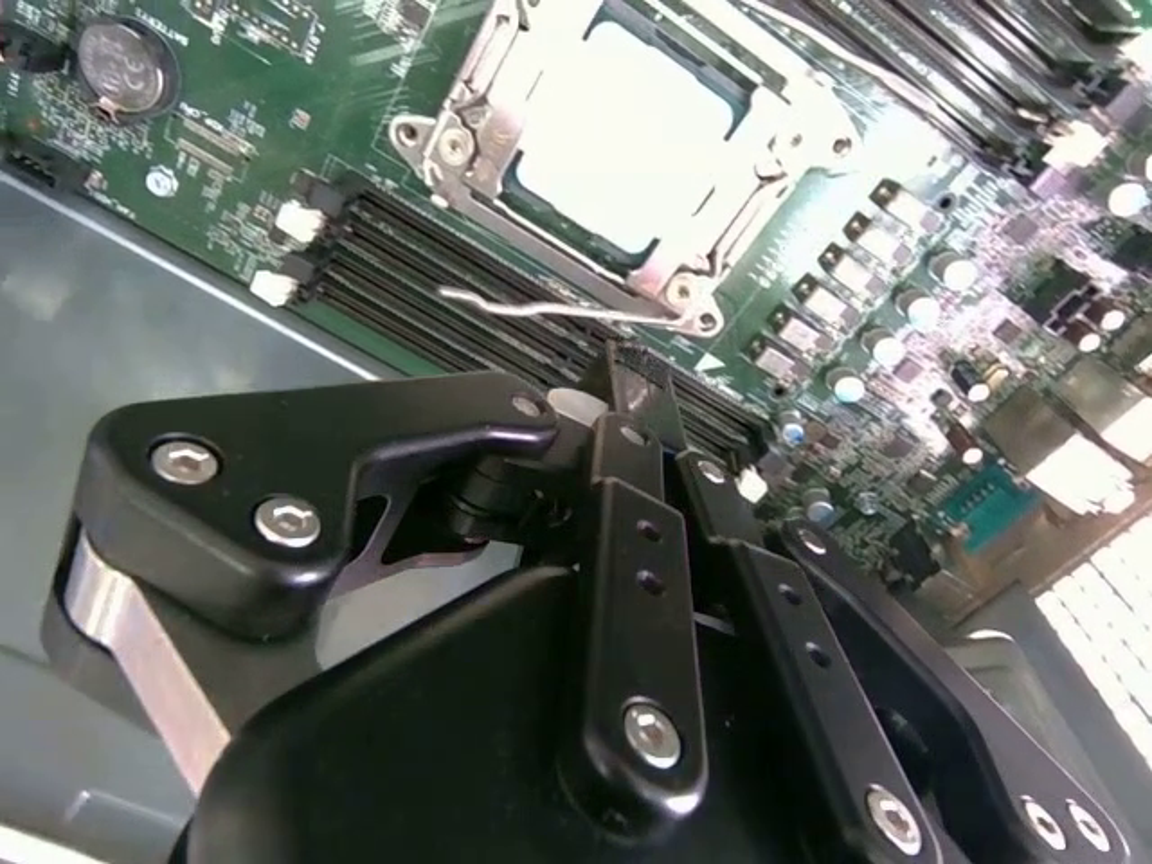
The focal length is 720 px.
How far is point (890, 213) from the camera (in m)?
0.179
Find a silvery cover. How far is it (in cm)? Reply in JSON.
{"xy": [621, 135], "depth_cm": 17.1}
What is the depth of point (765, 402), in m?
0.215
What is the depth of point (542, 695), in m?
0.072
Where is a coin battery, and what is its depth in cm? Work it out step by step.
Location: (125, 62)
Edges: (76, 69), (177, 69)
Apparent span = 177 - 76 = 101 px
True span: about 2.4 cm
Distance = focal length * true span / apparent span = 720 * 2.4 / 101 = 17.1 cm
